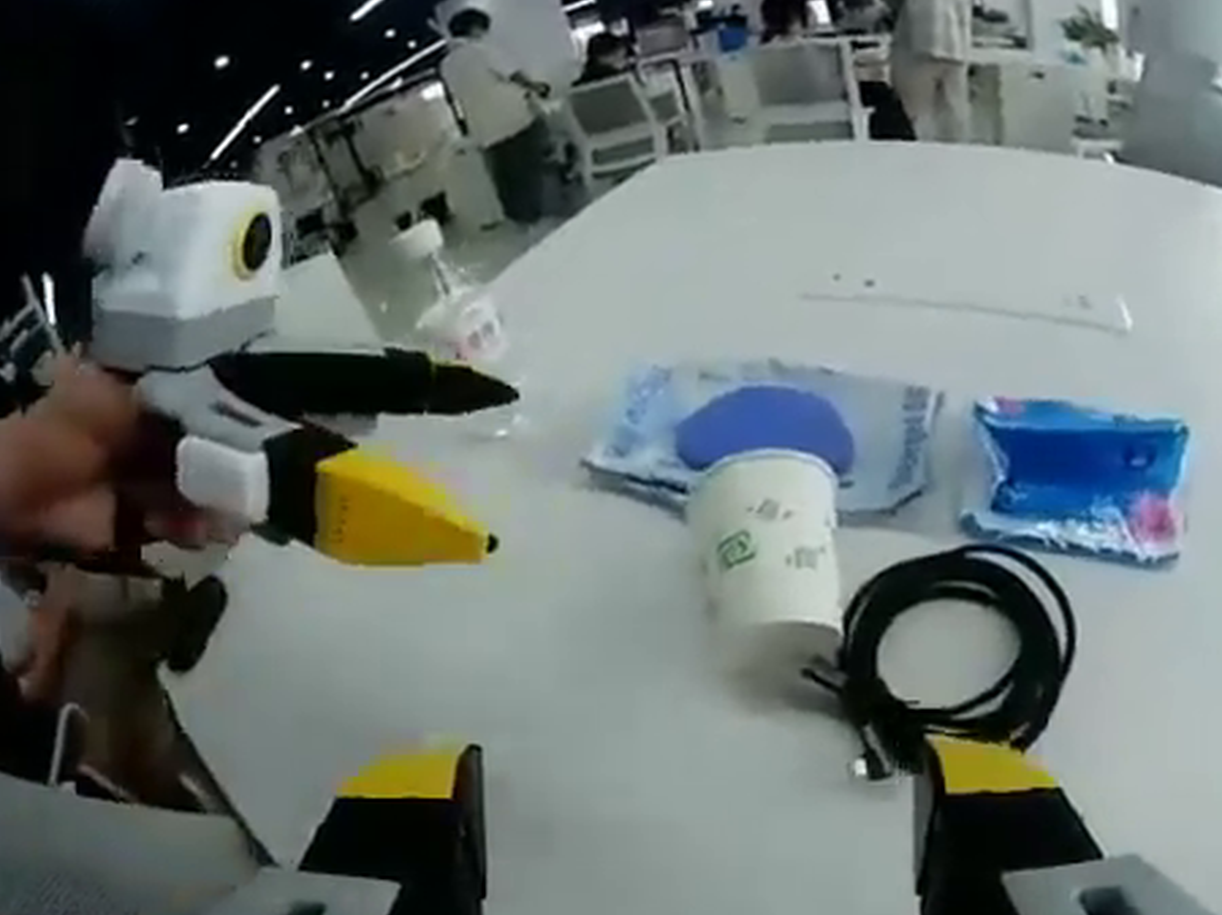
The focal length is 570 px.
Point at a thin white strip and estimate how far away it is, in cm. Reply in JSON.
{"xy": [970, 302], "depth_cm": 40.9}
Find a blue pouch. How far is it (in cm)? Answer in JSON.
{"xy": [1079, 468], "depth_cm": 25.1}
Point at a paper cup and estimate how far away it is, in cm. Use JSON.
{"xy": [772, 544], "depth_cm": 22.8}
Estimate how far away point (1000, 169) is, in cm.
63.2
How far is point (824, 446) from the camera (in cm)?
31.9
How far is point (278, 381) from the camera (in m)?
0.18
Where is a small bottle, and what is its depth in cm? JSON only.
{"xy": [454, 321], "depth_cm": 35.4}
